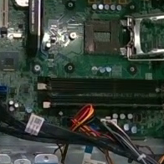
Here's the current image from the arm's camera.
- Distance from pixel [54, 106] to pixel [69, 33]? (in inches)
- around 3.6 in
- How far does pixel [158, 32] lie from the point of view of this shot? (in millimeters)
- around 427 mm
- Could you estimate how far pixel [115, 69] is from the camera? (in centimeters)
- around 41.1 cm
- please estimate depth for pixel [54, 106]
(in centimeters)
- around 36.9 cm
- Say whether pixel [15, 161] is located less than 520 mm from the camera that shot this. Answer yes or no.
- yes
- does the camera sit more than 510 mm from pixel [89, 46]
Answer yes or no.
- no
